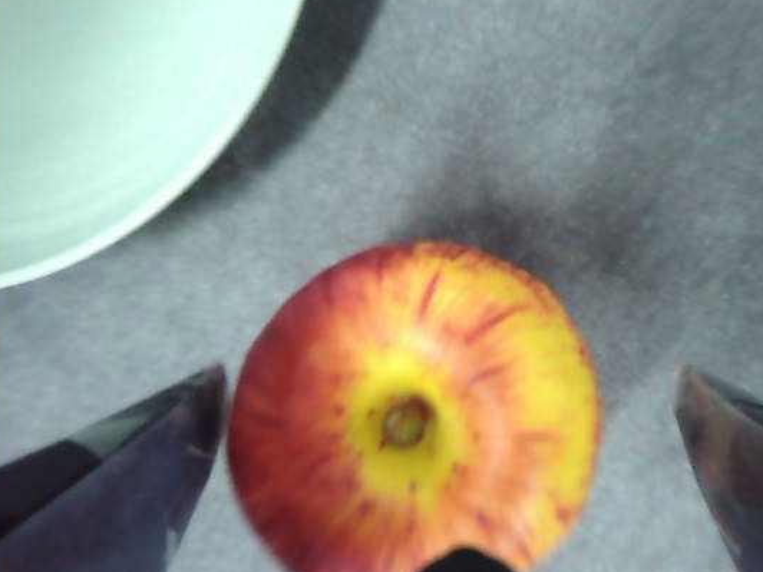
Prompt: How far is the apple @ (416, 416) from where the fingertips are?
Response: It measures 2.1 centimeters.

